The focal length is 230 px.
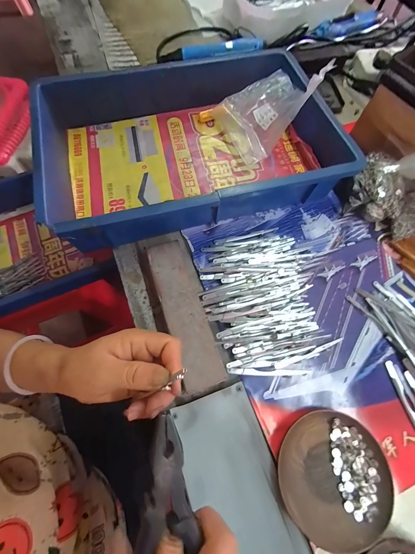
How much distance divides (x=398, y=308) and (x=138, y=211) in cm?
36.6

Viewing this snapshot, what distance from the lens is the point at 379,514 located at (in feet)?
0.76

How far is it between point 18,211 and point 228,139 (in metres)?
0.52

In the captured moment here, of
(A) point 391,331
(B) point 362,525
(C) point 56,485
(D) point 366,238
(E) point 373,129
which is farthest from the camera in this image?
(E) point 373,129

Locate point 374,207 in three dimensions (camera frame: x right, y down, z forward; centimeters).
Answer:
(25.7, -10.6, 35.8)

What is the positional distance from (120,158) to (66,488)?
460 mm

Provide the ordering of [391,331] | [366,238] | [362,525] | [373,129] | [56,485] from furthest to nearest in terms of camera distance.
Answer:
[373,129] → [366,238] → [391,331] → [56,485] → [362,525]

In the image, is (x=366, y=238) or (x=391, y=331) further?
(x=366, y=238)

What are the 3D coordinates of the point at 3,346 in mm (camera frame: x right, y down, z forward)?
(-241, 82, 275)

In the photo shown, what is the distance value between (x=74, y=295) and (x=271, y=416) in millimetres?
442

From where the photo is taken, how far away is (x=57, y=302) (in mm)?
490

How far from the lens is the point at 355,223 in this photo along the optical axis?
37.5cm

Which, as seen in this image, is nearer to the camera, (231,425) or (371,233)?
(231,425)

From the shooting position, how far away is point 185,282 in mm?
292

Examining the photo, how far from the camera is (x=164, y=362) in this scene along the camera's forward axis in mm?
199

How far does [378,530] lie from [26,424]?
1.267 ft

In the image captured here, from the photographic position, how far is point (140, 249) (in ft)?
1.13

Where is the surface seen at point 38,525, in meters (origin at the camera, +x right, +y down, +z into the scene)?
(-0.154, 0.227, 0.212)

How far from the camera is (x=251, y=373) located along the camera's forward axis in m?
0.28

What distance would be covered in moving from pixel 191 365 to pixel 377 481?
226 millimetres

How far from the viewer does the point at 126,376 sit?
19.0 centimetres

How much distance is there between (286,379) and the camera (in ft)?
0.93
